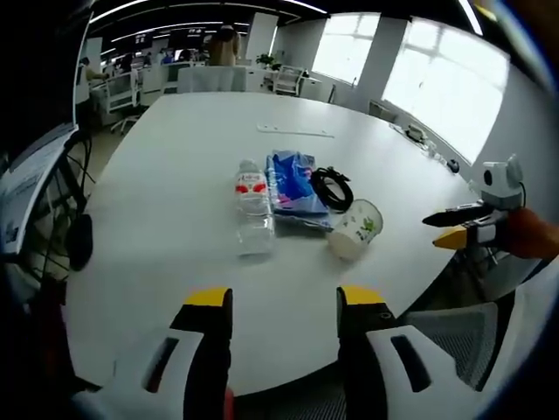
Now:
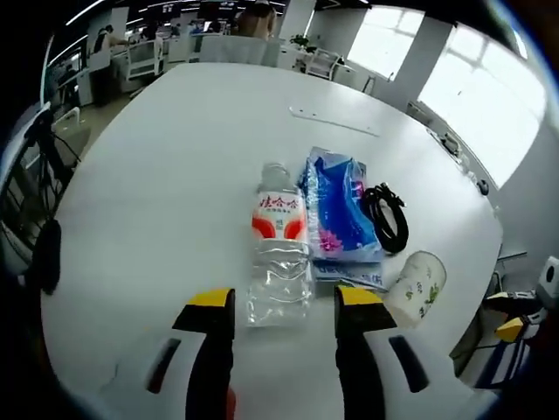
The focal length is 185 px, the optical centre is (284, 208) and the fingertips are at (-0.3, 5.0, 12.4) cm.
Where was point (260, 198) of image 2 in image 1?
[238, 176]
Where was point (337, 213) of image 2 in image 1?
[290, 185]
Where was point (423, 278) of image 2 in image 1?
[355, 213]
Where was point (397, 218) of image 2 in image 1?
[344, 189]
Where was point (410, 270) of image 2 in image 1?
[347, 212]
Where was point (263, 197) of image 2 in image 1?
[239, 176]
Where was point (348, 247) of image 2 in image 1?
[300, 204]
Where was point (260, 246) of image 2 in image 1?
[241, 203]
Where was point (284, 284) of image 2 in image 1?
[259, 226]
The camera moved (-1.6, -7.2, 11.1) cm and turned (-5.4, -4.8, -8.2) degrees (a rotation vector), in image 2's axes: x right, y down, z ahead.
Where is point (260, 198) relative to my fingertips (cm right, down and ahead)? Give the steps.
In image 1: (238, 176)
Lens distortion: small
Without the rotation = (238, 176) rotated by (5.4, 4.8, 8.2) degrees = (260, 153)
Disparity in y = 153 - 198 = -45 px
Pixels from centre = 153 - 208 = -55 px
Depth = (focal length * move down - pixels from centre * move ahead) / disparity = (185 * (-7.2) - (-55) * 11.1) / (-45) = (-1332 - (-610.5)) / (-45) = -721.5 / (-45) = 16.0 cm
Right of the camera = (x - centre x) * depth / focal length = (260 - 284) * 16.0 / 185 = -2.1 cm
Down from the camera = (y - centre y) * depth / focal length = (198 - 208) * 16.0 / 185 = -0.9 cm
From the fingertips = (right, down, depth) - fingertips = (-2.1, -0.9, 16.0) - (-0.3, 5.0, 12.4) = (-1.8, -5.9, 3.6) cm
Between the fingers? no
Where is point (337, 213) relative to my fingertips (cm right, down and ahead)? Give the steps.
In image 1: (290, 185)
Lens distortion: small
Without the rotation = (290, 185) rotated by (5.4, 4.8, 8.2) degrees = (310, 169)
Disparity in y = 169 - 213 = -44 px
Pixels from centre = 169 - 208 = -39 px
Depth = (focal length * move down - pixels from centre * move ahead) / disparity = (185 * (-7.2) - (-39) * 11.1) / (-44) = (-1332 - (-432.9)) / (-44) = -899.1 / (-44) = 20.4 cm
Right of the camera ~ 6.0 cm
Down from the camera ~ 0.5 cm
From the fingertips = (right, down, depth) - fingertips = (6.0, 0.5, 20.4) - (-0.3, 5.0, 12.4) = (6.3, -4.5, 8.0) cm
Between the fingers? no
